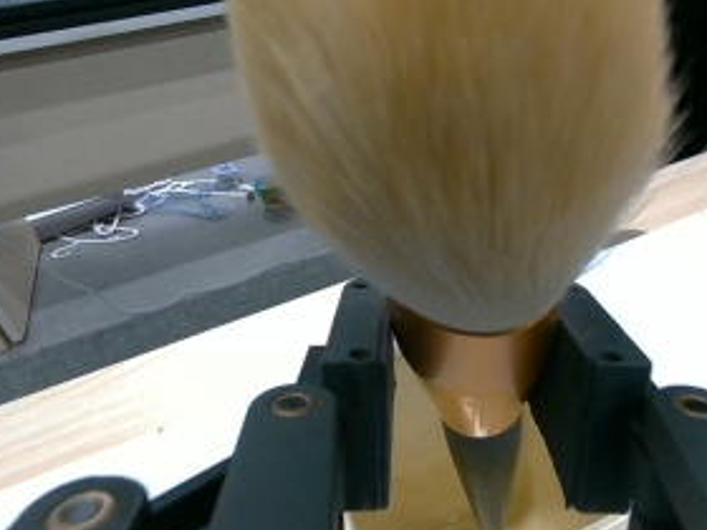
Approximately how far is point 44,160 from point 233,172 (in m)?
0.996

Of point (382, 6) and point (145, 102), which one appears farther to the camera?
point (145, 102)

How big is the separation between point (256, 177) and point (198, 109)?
77.3 centimetres

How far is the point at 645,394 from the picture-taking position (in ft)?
0.233

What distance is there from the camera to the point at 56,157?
4.625ft

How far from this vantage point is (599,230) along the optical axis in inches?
2.52

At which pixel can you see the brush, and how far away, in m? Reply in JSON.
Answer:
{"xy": [458, 140], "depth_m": 0.055}

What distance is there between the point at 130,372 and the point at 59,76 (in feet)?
3.859

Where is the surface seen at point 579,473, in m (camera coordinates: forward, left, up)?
(0.076, -0.033, -0.030)

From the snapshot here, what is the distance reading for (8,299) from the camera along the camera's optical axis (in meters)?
1.607

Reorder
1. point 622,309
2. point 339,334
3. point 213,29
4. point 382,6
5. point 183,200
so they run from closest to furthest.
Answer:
point 382,6
point 339,334
point 622,309
point 213,29
point 183,200

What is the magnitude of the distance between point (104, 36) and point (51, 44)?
0.107 metres

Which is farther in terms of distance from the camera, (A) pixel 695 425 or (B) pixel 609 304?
(B) pixel 609 304

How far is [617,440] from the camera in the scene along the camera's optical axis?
7.3 cm

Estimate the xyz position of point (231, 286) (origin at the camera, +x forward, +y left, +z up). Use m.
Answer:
(1.679, 0.357, -0.065)

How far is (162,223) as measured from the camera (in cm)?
209.2

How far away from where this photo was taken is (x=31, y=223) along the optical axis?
204.1cm

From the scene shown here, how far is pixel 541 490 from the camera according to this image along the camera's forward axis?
0.208 metres
